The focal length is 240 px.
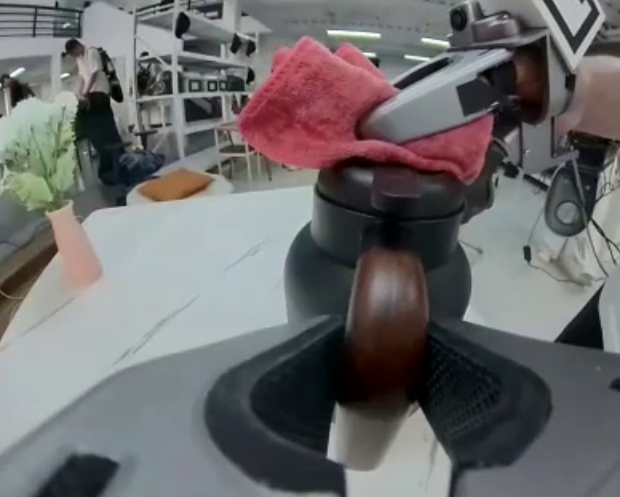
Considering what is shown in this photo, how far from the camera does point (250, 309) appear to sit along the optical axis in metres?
0.341

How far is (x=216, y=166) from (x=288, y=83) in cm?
308.7

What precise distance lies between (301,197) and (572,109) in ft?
1.931

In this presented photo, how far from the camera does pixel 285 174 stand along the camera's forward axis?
306.3 cm

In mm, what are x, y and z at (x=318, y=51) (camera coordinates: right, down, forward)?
(-1, -94, 94)

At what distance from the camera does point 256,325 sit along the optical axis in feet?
1.048

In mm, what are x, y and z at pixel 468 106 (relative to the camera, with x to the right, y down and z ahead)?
(87, -79, 99)

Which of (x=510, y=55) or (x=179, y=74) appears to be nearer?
(x=510, y=55)

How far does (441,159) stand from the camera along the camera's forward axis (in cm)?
13.1

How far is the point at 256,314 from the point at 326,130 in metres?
0.272

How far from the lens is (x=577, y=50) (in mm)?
56

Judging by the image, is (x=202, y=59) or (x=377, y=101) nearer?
(x=377, y=101)

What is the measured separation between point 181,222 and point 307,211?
0.287 meters

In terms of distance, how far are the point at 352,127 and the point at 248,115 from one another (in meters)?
0.058

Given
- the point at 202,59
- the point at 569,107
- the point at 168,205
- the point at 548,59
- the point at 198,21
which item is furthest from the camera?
the point at 202,59

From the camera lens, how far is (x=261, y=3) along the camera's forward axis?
325.2 centimetres

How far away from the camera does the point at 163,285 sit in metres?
0.377

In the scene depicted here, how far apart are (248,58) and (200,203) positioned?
146.76 inches

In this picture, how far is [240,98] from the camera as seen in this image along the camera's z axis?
313.4cm

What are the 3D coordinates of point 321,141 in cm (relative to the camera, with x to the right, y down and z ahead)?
(0.5, -6.0, 12.8)

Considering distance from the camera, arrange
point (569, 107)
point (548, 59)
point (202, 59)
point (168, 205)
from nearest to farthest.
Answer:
1. point (548, 59)
2. point (569, 107)
3. point (168, 205)
4. point (202, 59)

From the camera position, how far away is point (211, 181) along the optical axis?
2.162 meters

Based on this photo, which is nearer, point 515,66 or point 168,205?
point 515,66
